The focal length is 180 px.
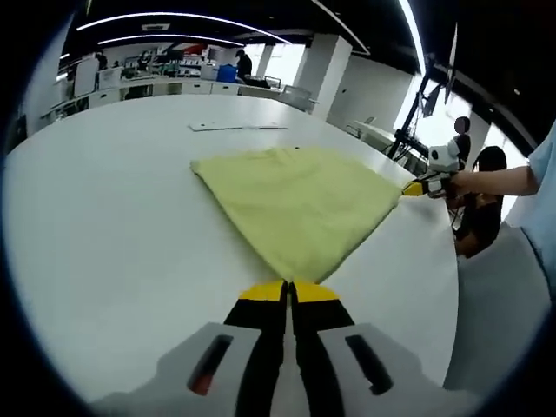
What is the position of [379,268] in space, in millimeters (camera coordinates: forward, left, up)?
(179, -105, -73)

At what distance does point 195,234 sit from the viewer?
0.149 meters

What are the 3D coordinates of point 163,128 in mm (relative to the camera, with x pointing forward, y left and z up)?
(311, 270, 165)

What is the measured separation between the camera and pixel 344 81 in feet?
13.604

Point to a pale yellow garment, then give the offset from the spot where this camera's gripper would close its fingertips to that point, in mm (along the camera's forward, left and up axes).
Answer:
(295, 200), offset (100, -14, 54)

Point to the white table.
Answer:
[104, 234]

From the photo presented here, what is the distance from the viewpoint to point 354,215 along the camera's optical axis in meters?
0.241

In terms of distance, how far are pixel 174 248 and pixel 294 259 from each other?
0.105 metres

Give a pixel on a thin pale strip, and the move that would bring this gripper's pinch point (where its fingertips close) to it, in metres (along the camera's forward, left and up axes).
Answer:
[239, 127], offset (0.288, 0.113, 0.237)

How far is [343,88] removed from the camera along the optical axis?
424.2cm

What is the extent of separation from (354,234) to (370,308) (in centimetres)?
9.4

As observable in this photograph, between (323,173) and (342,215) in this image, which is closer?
(342,215)

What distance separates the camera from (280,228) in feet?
0.590

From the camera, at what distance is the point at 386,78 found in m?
3.462

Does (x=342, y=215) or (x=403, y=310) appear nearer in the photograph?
(x=403, y=310)

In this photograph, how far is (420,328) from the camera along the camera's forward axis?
0.392 ft

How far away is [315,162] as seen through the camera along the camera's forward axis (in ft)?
1.121

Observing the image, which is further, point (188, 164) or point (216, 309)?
point (188, 164)

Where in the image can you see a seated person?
[482,204]

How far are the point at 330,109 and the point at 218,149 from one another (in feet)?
17.292

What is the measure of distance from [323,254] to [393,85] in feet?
17.268
